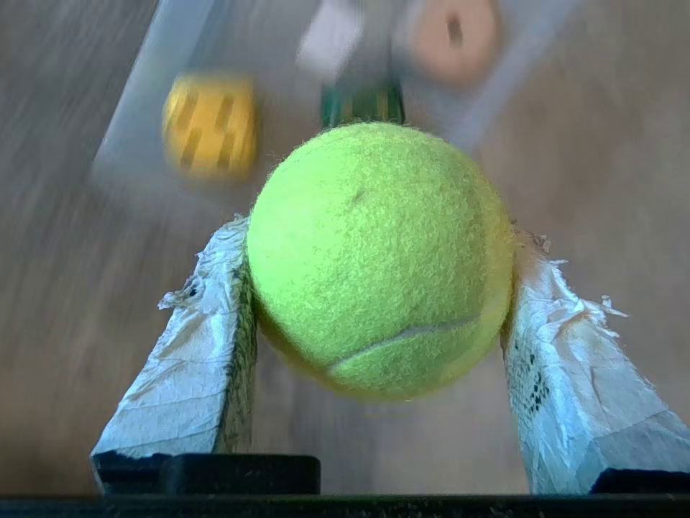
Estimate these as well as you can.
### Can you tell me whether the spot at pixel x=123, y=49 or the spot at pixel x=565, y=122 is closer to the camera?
The spot at pixel x=123, y=49.

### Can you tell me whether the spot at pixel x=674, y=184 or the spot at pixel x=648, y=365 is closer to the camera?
The spot at pixel x=674, y=184.

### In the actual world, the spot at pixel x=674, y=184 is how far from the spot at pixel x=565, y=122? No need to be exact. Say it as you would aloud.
Twelve centimetres.

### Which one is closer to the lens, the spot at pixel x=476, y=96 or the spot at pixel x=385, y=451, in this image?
The spot at pixel x=476, y=96.

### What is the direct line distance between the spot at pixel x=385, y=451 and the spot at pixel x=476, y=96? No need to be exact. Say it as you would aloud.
Thirty-six centimetres.

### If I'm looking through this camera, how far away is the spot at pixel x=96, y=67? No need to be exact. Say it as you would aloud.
Thirty-two centimetres.

